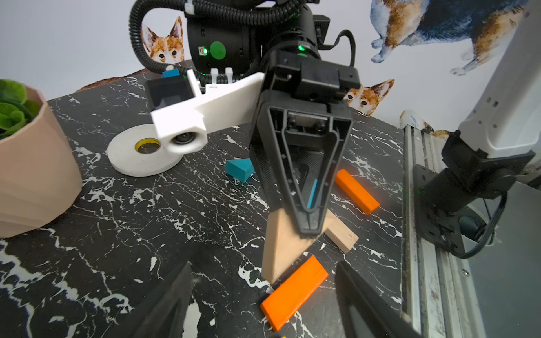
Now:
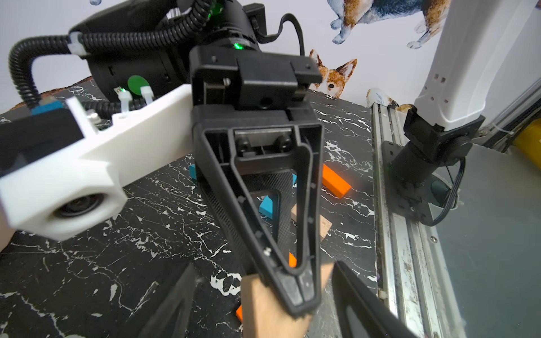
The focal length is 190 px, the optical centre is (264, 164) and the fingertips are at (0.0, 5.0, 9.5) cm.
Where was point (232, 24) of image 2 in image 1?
[301, 28]
